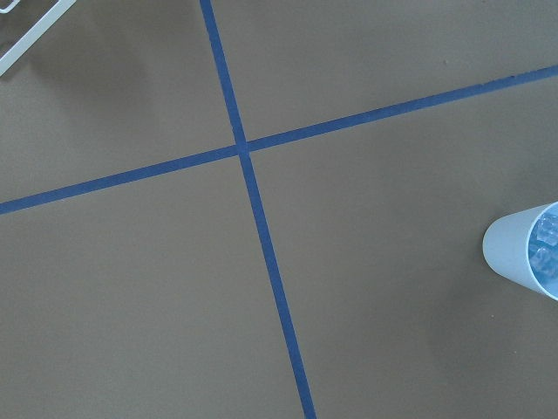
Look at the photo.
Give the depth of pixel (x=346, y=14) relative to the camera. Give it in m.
approx. 0.38 m
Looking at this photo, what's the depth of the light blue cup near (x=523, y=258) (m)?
approx. 0.30 m
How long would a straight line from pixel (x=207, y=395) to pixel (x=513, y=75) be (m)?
approx. 0.41 m
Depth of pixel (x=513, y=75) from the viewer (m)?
approx. 0.38 m
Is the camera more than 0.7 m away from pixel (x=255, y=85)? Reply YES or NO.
NO
